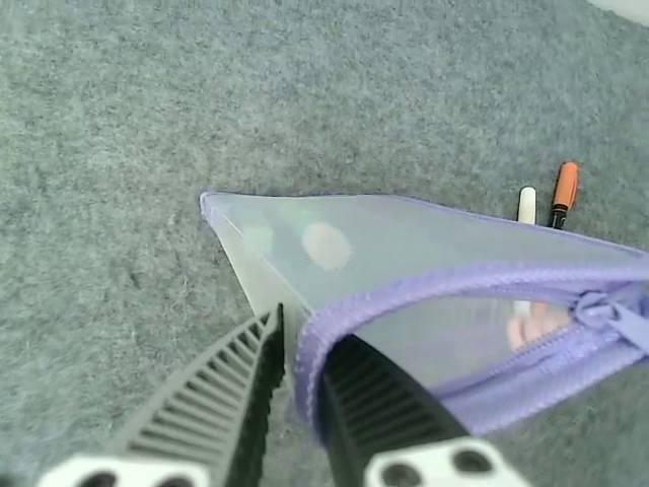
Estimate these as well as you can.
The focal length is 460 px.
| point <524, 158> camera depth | 38.8 centimetres |
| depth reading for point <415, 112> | 36.2 centimetres |
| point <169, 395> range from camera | 9.5 centimetres |
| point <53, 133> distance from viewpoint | 27.7 centimetres |
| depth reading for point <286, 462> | 28.1 centimetres |
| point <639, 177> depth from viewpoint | 42.5 centimetres |
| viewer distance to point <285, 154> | 32.1 centimetres |
